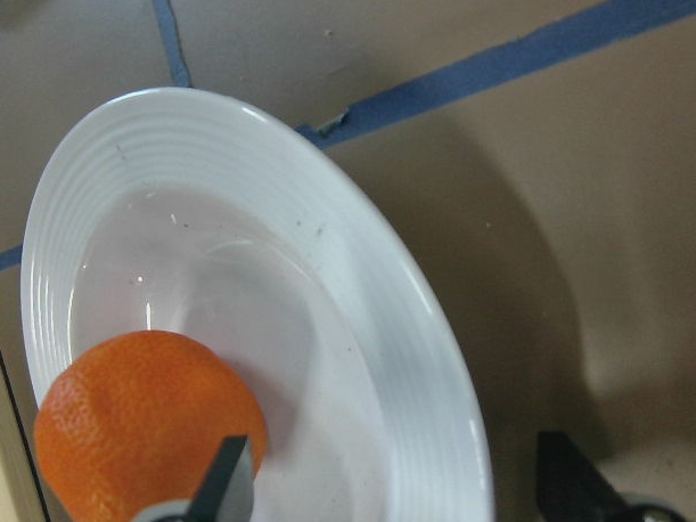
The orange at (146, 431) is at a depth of 16.8 centimeters.
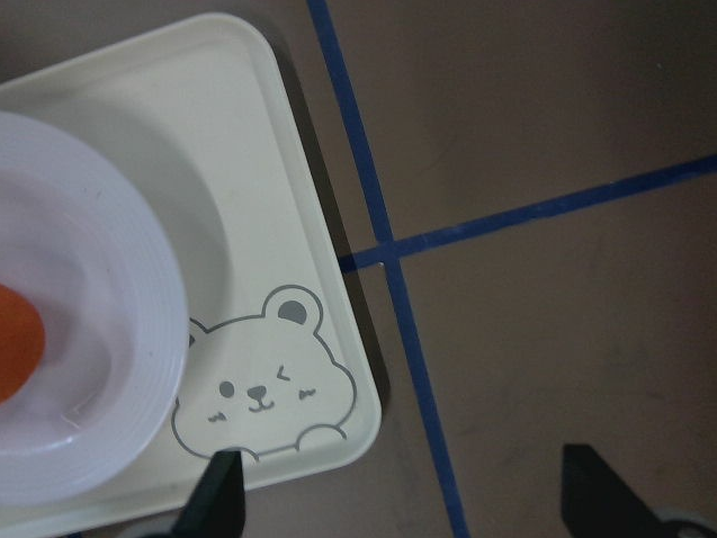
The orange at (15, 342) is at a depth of 28.9 centimeters.
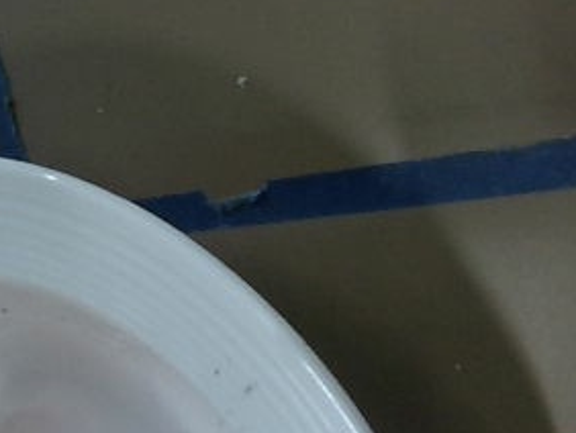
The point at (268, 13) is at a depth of 20.6 centimeters.
